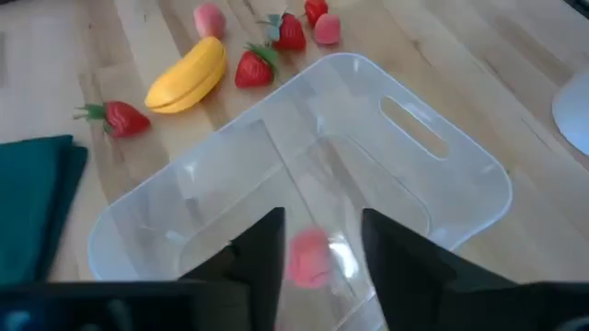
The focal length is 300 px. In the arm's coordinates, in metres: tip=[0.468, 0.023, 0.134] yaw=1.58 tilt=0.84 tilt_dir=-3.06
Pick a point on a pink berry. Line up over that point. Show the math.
Pink berry: pixel (308, 257)
Going straight down, the gripper lands at: (325, 272)
Offset right in the picture ≈ -0.012 m
Offset up in the picture ≈ 0.011 m
Picture right, in the arm's axes = (cos(yaw), sin(yaw)) = (cos(1.58), sin(1.58)) = (-0.009, 1.000)
Picture up, in the arm's axes = (-sin(yaw), cos(yaw)) = (-1.000, -0.009)
Move = offset right × picture right + offset up × picture up = -0.012 × (-0.009, 1.000) + 0.011 × (-1.000, -0.009) = (-0.011, -0.012) m
New position = tip + move = (0.468, 0.023) + (-0.011, -0.012) = (0.457, 0.011) m
Length of the move = √((-0.011)² + (-0.012)²) = 0.016 m
Lined up before moving (within 0.02 m)? 0.016 < 0.02, so yes
